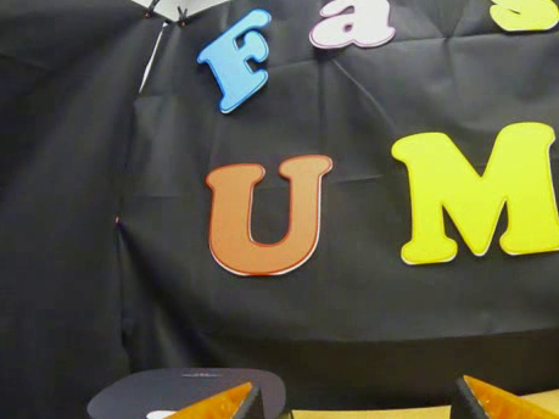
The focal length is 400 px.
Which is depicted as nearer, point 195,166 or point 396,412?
point 396,412

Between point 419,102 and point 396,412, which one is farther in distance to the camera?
point 419,102

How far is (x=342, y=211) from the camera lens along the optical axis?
0.799 meters

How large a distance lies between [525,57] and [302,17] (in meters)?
0.634

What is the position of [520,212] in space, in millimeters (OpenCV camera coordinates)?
(445, 3, 616)

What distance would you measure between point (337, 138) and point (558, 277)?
576mm

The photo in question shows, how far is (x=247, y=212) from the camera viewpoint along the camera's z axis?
89.4 centimetres

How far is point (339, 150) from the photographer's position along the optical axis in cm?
84.2

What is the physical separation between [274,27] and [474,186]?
0.785 metres

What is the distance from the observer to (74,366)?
792 millimetres

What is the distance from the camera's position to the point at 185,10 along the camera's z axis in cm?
126.7

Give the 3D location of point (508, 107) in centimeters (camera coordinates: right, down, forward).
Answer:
(45.5, -24.7, 66.3)

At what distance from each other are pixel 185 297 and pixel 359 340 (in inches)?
16.72

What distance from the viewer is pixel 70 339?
2.658 feet

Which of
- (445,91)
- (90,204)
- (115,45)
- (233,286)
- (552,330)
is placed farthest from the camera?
(115,45)

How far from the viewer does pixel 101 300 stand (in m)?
0.905

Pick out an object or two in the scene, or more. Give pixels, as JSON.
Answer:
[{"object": "closed rice cooker", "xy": [196, 392]}]

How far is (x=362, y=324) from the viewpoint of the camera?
0.718m
